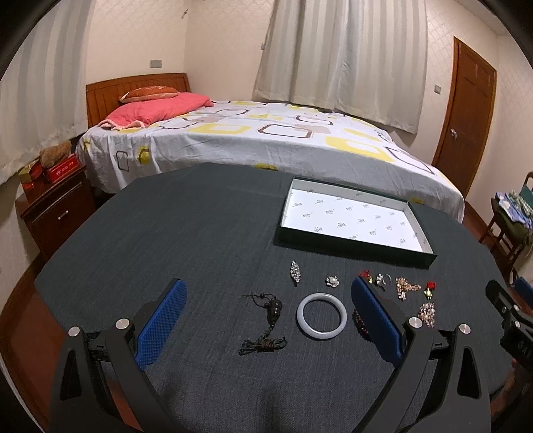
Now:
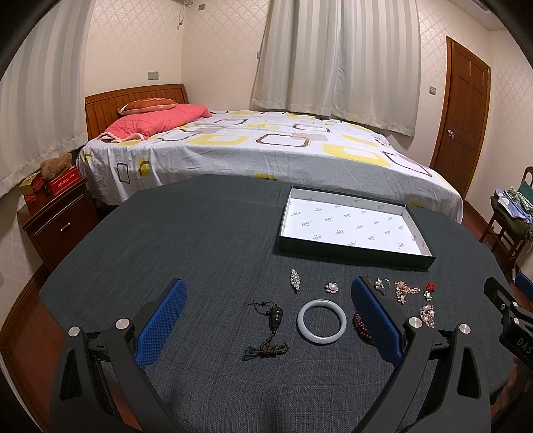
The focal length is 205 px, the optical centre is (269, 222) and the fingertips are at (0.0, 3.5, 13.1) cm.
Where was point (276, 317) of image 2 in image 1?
[275, 310]
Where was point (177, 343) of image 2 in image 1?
[173, 337]
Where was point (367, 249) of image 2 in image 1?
[369, 243]
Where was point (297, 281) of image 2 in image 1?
[297, 274]
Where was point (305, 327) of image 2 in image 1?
[305, 321]
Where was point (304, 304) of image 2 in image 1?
[304, 297]
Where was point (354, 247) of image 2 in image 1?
[355, 241]
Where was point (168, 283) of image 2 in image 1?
[166, 280]
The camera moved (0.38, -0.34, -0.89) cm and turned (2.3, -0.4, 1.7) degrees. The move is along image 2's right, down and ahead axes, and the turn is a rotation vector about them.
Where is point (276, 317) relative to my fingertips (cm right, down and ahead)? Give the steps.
Match in image 1: (275, 310)
Lens distortion: small
Without the rotation = (275, 310) rotated by (-2.3, 0.4, -1.7) degrees = (279, 320)
Disparity in x = 279 − 276 = 3 px, too small to triangulate
Depth ≈ 25.0 cm
Right of the camera ≈ 0.9 cm
Down from the camera ≈ 12.5 cm
From the fingertips = (right, down, depth) − fingertips = (0.9, 12.5, 25.0) − (0.0, 3.5, 13.1) = (0.9, 9.0, 11.9) cm
Between the fingers? no
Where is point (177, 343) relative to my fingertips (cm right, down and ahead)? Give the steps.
Match in image 1: (173, 337)
Lens distortion: too large to triangulate
Depth ≈ 21.3 cm
Right of the camera ≈ -12.0 cm
Down from the camera ≈ 15.8 cm
From the fingertips = (right, down, depth) − fingertips = (-12.0, 15.8, 21.3) − (0.0, 3.5, 13.1) = (-12.0, 12.3, 8.2) cm
Between the fingers? no
